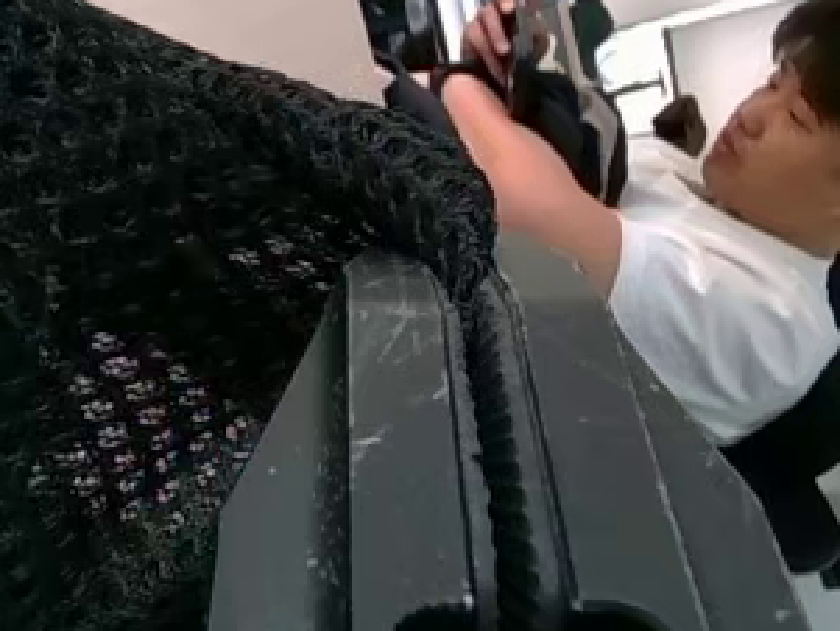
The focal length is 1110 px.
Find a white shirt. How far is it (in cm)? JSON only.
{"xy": [718, 302], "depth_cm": 91.7}
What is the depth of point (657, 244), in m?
0.929
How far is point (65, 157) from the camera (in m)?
0.094
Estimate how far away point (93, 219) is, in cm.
9.5
